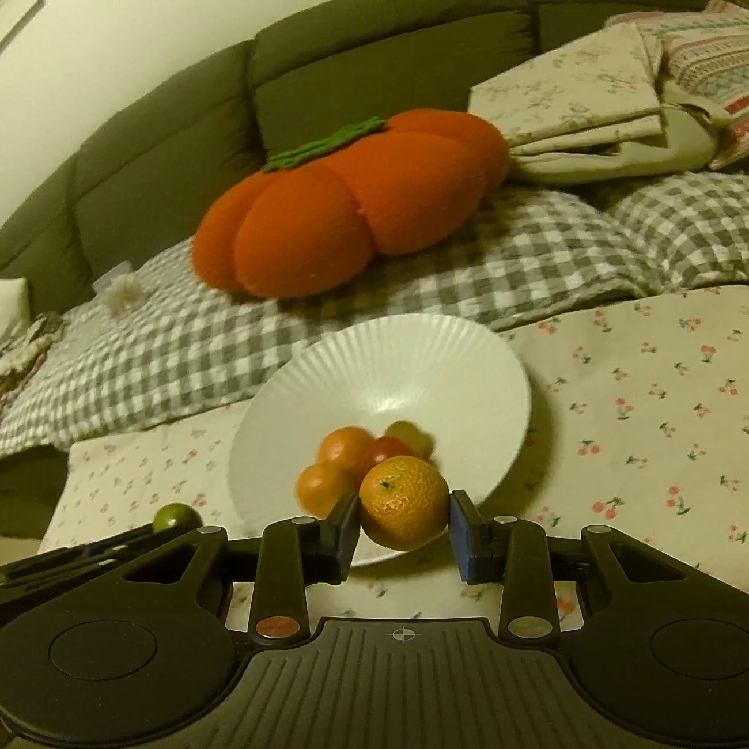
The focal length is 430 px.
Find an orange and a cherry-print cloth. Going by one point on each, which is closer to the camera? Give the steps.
Orange: pixel (403, 495), depth ≈ 12.5 cm
Cherry-print cloth: pixel (691, 422), depth ≈ 23.6 cm
Compare the depths: 12.5 < 23.6
Answer: orange
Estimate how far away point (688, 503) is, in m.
0.202
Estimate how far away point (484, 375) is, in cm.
28.6
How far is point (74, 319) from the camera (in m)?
0.800
